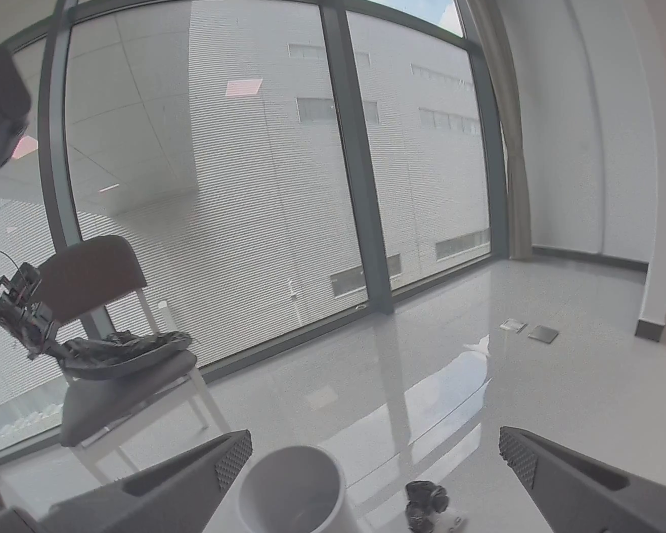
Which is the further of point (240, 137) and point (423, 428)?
point (240, 137)

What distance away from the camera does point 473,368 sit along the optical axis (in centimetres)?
91.1

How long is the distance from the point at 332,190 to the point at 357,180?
0.160 metres

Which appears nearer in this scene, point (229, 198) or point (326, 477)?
point (326, 477)

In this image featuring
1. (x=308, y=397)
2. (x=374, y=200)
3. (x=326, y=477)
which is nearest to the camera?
(x=326, y=477)

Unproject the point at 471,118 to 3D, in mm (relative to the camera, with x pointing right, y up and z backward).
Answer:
(1177, 1369, -2001)

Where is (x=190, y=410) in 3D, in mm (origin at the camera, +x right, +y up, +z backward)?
(-674, -627, -1022)

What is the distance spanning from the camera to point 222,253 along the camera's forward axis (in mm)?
1309

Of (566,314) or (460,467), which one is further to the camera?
(566,314)

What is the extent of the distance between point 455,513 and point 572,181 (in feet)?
8.513

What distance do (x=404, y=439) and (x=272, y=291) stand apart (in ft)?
3.345

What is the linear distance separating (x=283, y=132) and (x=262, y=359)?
123.0 centimetres

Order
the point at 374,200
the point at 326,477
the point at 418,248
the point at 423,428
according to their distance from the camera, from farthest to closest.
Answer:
the point at 418,248, the point at 374,200, the point at 423,428, the point at 326,477

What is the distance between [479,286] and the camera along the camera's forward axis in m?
1.697

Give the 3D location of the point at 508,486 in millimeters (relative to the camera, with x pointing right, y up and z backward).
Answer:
(431, -548, -419)

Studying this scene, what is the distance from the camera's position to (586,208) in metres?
1.624

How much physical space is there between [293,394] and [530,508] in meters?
0.936

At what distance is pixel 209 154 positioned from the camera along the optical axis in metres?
1.237

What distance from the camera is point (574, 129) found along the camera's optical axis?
1.537 m

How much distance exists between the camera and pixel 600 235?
1.563 m

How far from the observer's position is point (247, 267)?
1.369 meters

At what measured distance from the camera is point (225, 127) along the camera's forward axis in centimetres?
125.2

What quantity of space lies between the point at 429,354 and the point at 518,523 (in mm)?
786
